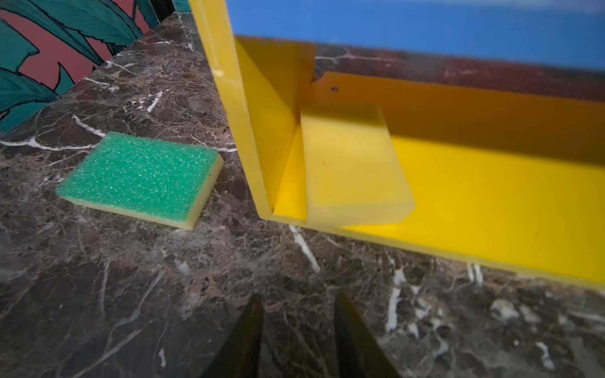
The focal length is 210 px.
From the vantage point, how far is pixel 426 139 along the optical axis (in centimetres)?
20.8

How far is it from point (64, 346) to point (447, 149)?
1.060ft

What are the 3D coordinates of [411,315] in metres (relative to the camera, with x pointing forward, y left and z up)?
(0.140, -0.076, -0.082)

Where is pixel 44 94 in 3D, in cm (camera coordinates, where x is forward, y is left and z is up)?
(31.0, 36.9, 12.0)

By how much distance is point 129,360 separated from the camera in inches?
5.11

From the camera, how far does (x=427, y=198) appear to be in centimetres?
17.4

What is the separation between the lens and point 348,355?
0.074m

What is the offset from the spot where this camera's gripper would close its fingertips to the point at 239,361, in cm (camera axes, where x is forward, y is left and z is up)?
(-3.3, 1.6, 0.3)

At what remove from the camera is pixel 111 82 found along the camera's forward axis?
29.4 centimetres

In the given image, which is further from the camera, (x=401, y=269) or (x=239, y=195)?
(x=239, y=195)

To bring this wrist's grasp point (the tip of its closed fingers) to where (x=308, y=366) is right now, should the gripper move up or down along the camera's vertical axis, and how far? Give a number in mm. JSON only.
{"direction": "down", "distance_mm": 52}

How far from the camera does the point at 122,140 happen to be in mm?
202

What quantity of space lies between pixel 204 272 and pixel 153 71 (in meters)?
0.297

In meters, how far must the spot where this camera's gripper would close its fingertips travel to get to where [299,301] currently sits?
0.058

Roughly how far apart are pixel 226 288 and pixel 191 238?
1.95 inches

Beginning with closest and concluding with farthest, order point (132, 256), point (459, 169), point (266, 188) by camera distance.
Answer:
point (266, 188) < point (132, 256) < point (459, 169)

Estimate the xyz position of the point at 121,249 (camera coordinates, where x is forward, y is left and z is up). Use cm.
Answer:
(16.6, 13.7, -4.9)

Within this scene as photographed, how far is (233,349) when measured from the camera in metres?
0.064

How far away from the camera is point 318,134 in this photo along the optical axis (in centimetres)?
17.3

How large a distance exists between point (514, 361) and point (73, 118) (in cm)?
45.1

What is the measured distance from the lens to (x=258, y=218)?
7.12 inches

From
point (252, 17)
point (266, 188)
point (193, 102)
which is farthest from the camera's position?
point (193, 102)

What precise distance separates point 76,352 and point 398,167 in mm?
239

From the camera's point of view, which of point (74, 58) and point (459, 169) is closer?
point (459, 169)

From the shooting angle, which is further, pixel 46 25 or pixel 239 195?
pixel 46 25

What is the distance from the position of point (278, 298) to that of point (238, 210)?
7.5 centimetres

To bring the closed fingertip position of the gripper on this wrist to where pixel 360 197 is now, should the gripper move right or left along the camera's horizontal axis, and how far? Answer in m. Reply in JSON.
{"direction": "right", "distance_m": 0.044}
